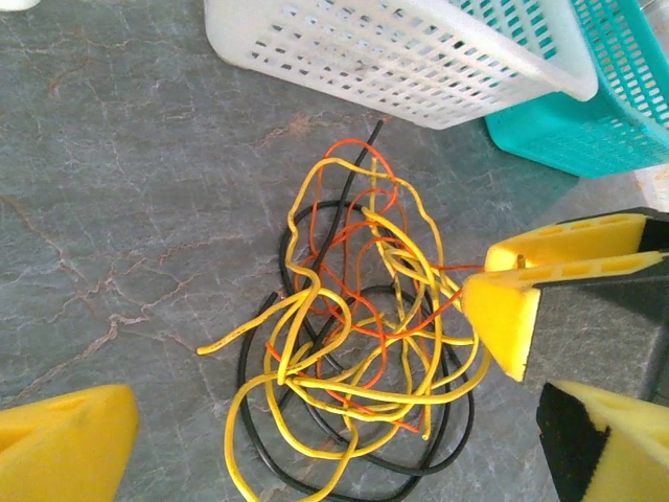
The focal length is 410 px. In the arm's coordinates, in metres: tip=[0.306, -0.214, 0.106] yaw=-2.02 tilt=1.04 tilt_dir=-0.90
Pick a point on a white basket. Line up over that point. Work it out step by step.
White basket: pixel (433, 63)
Where the gripper would land: (198, 422)
Gap right in the picture ≈ 0.080 m
Gap up in the picture ≈ 0.178 m
Picture right, in the arm's axes = (cos(yaw), sin(yaw)) = (cos(-2.02), sin(-2.02)) = (-0.434, -0.901)
Picture up, in the arm's axes = (-sin(yaw), cos(yaw)) = (0.901, -0.434)
Move = gap right * picture right + gap up * picture up = 0.080 * (-0.434, -0.901) + 0.178 * (0.901, -0.434) = (0.126, -0.149) m
Target = tip + move = (0.306, -0.214) + (0.126, -0.149) = (0.432, -0.363) m
Distance to move = sqrt(0.126^2 + (-0.149)^2) = 0.195 m
Lined up before the move (within 0.02 m)? 0.195 >= 0.02, so no
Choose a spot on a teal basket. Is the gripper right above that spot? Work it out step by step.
Teal basket: pixel (614, 133)
Where the gripper would land: (198, 422)
Gap right in the picture ≈ 0.278 m
Gap up in the picture ≈ 0.216 m
Picture right, in the arm's axes = (cos(yaw), sin(yaw)) = (cos(-2.02), sin(-2.02)) = (-0.434, -0.901)
Picture up, in the arm's axes = (-sin(yaw), cos(yaw)) = (0.901, -0.434)
Move = gap right * picture right + gap up * picture up = 0.278 * (-0.434, -0.901) + 0.216 * (0.901, -0.434) = (0.074, -0.344) m
Target = tip + move = (0.306, -0.214) + (0.074, -0.344) = (0.380, -0.558) m
Distance to move = sqrt(0.074^2 + (-0.344)^2) = 0.352 m
Lined up (within 0.02 m)? 0.352 >= 0.02, so no
